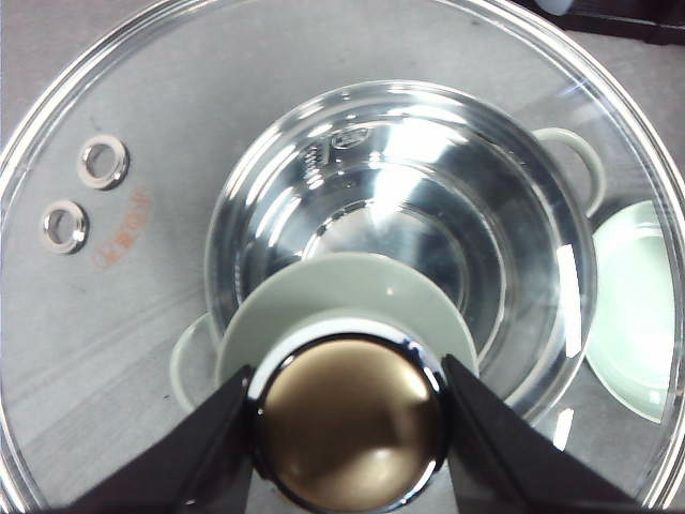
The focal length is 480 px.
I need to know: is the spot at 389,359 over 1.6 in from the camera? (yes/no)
yes
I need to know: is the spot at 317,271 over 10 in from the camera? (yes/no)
no
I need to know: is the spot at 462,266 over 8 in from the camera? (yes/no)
yes
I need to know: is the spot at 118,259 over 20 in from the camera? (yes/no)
no
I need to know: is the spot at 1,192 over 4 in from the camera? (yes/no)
yes
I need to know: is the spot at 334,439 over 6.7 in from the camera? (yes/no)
no
